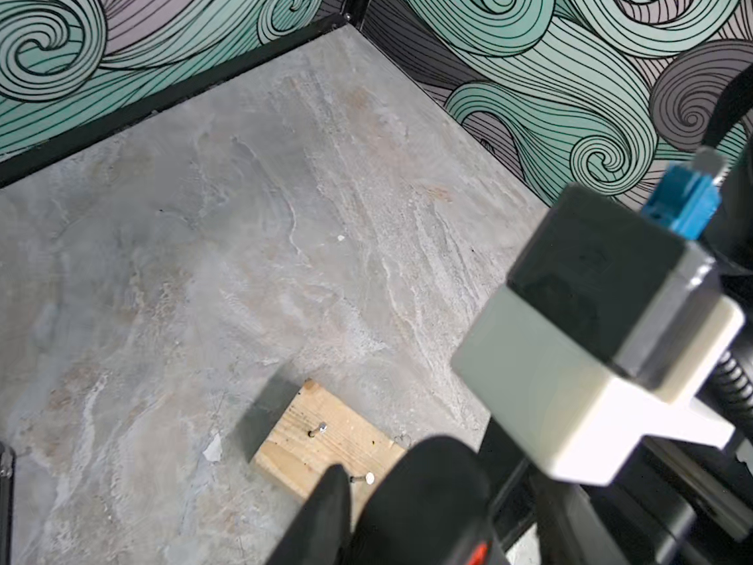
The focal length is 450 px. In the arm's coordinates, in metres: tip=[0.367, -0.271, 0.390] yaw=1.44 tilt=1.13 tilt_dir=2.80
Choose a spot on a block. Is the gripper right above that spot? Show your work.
Block: at (299, 451)
Where the gripper would land: (443, 474)
Error right in the image ≈ 0.011 m (measured parallel to the ground, though from here the point appears left of the landing spot)
Error up in the image ≈ 0.059 m
Image right, in the arm's axes = (cos(yaw), sin(yaw)) = (cos(1.44), sin(1.44)) = (0.130, 0.991)
Image up, in the arm's axes = (-sin(yaw), cos(yaw)) = (-0.991, 0.130)
Move = error right × image right + error up × image up = 0.011 × (0.130, 0.991) + 0.059 × (-0.991, 0.130) = (-0.057, 0.019) m
Goal = tip + move = (0.367, -0.271) + (-0.057, 0.019) = (0.310, -0.252) m
Length of the move = √((-0.057)² + 0.019²) = 0.060 m
Lined up (within 0.02 m)? 0.060 ≥ 0.02, so no
